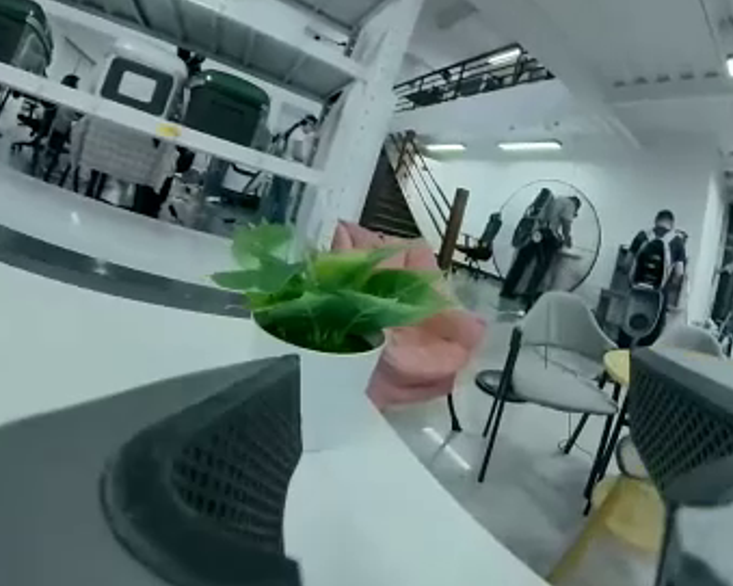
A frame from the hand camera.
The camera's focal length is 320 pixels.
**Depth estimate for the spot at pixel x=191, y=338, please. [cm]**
Approx. 40.3 cm

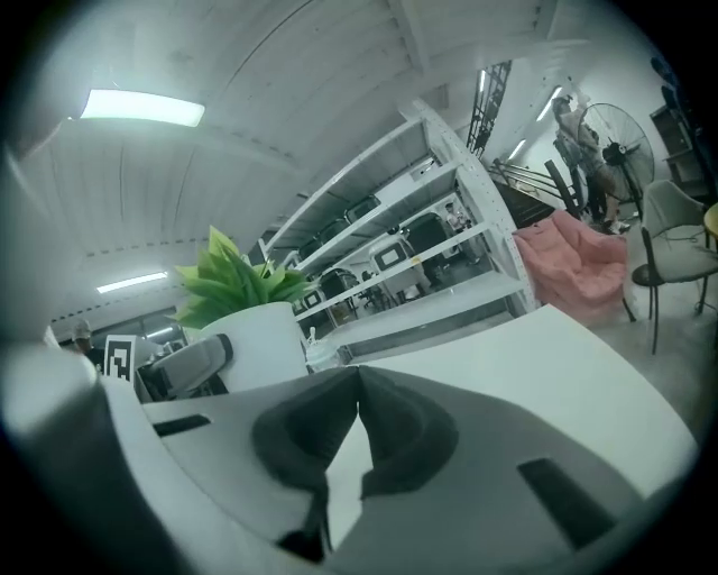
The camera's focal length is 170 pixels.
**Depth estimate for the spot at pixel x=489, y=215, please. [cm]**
Approx. 108.9 cm

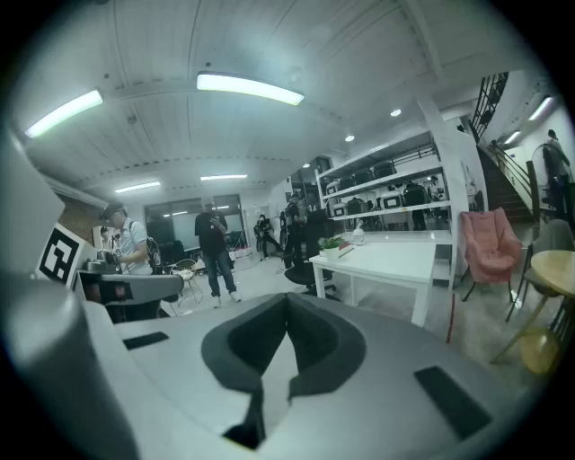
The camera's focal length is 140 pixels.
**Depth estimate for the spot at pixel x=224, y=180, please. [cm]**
Approx. 414.4 cm

